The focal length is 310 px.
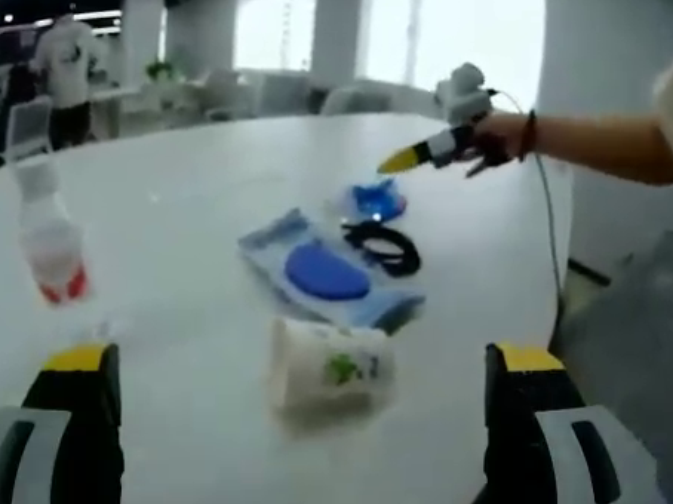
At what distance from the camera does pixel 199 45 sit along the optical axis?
13.757ft

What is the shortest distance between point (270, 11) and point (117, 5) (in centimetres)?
351.8

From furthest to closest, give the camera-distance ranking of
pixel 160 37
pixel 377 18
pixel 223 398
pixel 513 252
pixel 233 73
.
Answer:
pixel 160 37
pixel 233 73
pixel 377 18
pixel 513 252
pixel 223 398

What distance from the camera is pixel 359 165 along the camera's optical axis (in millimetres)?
759

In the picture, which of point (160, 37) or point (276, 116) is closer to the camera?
point (276, 116)

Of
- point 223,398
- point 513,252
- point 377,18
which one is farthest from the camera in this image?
point 377,18

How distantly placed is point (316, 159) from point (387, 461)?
27.64 inches

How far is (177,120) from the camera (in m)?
2.56

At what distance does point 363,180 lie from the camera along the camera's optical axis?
2.202 feet

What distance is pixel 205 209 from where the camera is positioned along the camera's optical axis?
470 mm

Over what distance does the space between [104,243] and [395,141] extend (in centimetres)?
97.5

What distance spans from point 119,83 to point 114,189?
5.62 meters

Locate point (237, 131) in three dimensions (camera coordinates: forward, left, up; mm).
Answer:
(978, 332, 409)

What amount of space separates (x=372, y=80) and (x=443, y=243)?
102.26 inches

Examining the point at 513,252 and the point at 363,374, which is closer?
the point at 363,374

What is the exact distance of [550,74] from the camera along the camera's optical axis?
1561 mm

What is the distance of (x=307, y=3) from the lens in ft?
8.74

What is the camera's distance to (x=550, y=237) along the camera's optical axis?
544mm

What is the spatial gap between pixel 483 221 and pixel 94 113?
2887 mm

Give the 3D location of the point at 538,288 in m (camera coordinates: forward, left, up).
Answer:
(0.395, -0.300, -0.062)

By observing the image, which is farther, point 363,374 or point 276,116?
point 276,116

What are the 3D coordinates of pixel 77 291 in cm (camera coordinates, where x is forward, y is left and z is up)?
(18.4, 19.9, -3.8)

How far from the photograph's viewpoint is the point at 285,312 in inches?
12.28
